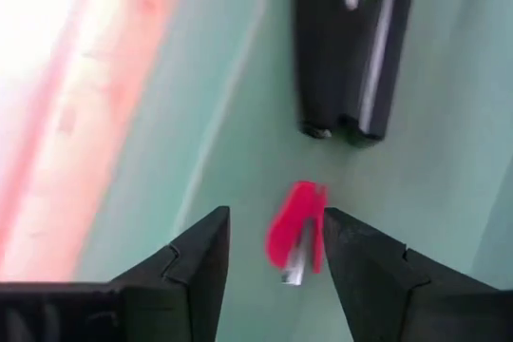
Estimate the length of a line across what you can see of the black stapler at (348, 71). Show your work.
Actual size ≈ 4.1 cm
Endpoints: (295, 71), (398, 71)
Size in pixels = 398 − 295 = 103 px
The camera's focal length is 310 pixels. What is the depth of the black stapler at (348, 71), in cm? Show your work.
Distance = focal length × actual size ÷ size in pixels = 310 × 4.1 ÷ 103 = 12.3 cm
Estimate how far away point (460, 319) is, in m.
0.05
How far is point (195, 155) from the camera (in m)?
0.15
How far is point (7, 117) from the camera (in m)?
0.17
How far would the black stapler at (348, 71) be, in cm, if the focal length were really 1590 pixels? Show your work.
Distance = focal length × actual size ÷ size in pixels = 1590 × 4.1 ÷ 103 = 63.3 cm
